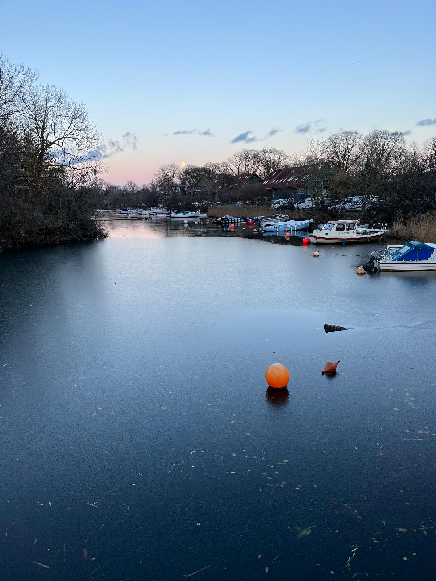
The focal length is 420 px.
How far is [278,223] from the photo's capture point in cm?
3794

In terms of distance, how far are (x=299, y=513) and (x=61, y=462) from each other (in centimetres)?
270

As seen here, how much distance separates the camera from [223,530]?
3.84 m

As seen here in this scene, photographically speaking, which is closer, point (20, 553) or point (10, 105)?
point (20, 553)

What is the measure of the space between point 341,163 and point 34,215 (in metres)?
57.3

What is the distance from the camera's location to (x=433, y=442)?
201 inches

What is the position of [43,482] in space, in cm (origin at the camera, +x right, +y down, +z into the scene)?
(-186, 205, 454)

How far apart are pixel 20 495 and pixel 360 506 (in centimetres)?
340

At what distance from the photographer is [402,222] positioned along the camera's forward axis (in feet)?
95.5

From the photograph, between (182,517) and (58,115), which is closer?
(182,517)

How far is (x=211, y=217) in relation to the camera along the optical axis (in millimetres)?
64375

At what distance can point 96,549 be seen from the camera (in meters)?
3.67

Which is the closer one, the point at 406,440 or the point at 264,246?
the point at 406,440

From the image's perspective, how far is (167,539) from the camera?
3.76m

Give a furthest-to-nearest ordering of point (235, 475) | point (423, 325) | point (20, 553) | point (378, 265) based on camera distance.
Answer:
1. point (378, 265)
2. point (423, 325)
3. point (235, 475)
4. point (20, 553)

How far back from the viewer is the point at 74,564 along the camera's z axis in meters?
3.53

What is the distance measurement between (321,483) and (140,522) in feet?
6.12

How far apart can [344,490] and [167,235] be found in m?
36.7

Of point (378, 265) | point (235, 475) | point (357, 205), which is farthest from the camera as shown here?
point (357, 205)

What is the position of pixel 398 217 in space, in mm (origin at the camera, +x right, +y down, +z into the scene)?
(12777, -5157, 30078)

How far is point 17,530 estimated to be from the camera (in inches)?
152

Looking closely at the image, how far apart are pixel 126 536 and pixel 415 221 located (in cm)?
2632

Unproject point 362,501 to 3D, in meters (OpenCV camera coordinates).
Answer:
(1.42, 2.07, 4.16)
